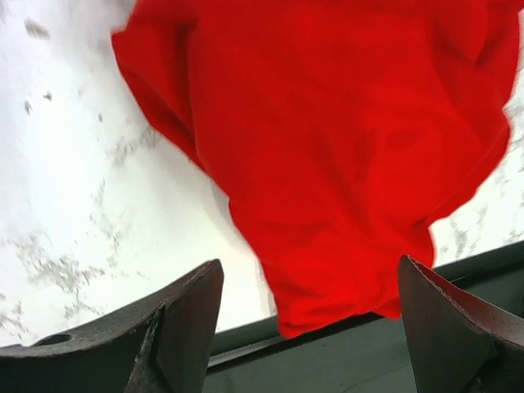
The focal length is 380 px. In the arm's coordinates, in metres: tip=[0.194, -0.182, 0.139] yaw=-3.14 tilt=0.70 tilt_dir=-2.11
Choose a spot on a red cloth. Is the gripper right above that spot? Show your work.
Red cloth: at (340, 109)
Going straight down, the gripper lands at: (246, 209)
Gap right in the image ≈ 0.054 m
Gap up in the image ≈ 0.059 m
Image right, in the arm's axes = (cos(yaw), sin(yaw)) = (cos(-3.14), sin(-3.14)) = (-1.000, -0.002)
Image up, in the arm's axes = (-sin(yaw), cos(yaw)) = (0.002, -1.000)
Move = gap right · image right + gap up · image up = 0.054 · (-1.000, -0.002) + 0.059 · (0.002, -1.000) = (-0.054, -0.059) m
New position = tip + move = (0.194, -0.182) + (-0.054, -0.059) = (0.140, -0.241) m
Distance to move = √((-0.054)² + (-0.059)²) = 0.080 m
Lined up (within 0.02 m)? 0.080 ≥ 0.02, so no
